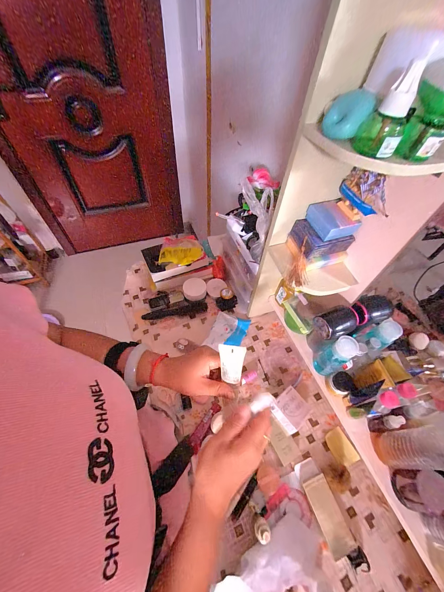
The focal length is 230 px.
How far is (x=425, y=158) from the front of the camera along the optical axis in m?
0.27

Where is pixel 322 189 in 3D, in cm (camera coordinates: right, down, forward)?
(19.8, -21.0, 45.1)

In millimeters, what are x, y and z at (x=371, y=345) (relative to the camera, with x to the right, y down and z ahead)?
(330, 110, 503)

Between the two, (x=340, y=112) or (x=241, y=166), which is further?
(x=241, y=166)

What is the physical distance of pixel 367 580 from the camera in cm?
44.5

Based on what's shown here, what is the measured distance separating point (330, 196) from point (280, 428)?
55.8 centimetres

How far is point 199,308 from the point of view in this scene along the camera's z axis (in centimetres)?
77.3

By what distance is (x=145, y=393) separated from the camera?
1.179 ft

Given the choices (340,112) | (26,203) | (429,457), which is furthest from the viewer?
(26,203)

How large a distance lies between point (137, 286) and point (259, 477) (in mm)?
688

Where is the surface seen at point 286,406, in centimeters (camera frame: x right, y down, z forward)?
(16.3, 27.8, 57.4)

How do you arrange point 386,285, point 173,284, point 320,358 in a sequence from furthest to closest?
1. point 386,285
2. point 173,284
3. point 320,358

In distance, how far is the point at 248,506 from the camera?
49.2 cm

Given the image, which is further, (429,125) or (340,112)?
(340,112)

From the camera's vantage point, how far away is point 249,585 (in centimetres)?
38.9

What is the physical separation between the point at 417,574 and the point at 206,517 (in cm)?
56.4

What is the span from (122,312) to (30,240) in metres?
1.31

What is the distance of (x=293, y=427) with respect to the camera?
54.8 cm

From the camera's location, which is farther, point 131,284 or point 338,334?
point 131,284

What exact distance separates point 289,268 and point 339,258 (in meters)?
0.12

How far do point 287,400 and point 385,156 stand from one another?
53.5 cm

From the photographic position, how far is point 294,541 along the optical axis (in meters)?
0.44

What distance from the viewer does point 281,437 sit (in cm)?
57.1
